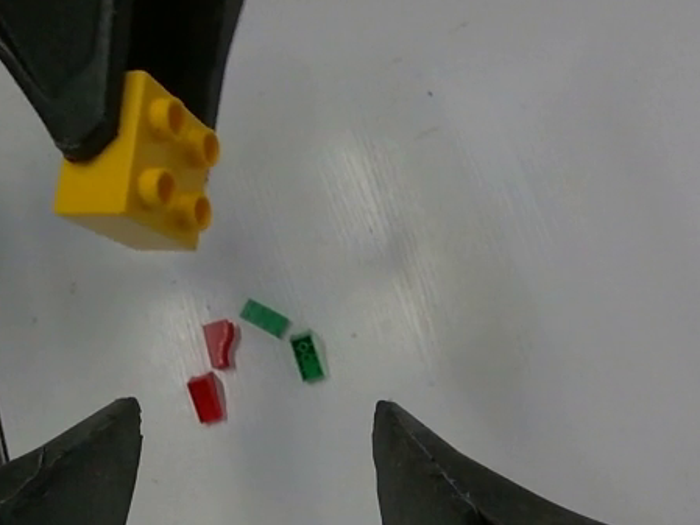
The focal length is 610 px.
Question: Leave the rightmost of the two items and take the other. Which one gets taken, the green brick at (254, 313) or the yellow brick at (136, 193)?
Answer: the yellow brick

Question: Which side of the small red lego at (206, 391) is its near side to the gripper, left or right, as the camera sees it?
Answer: right

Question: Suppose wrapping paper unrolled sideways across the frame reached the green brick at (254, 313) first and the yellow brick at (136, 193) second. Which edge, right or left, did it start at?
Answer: right

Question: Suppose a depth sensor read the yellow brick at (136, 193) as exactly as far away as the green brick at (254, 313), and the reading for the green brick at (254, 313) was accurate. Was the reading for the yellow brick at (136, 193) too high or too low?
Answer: too high

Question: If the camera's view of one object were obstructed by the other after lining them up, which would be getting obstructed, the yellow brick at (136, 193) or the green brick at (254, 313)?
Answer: the green brick

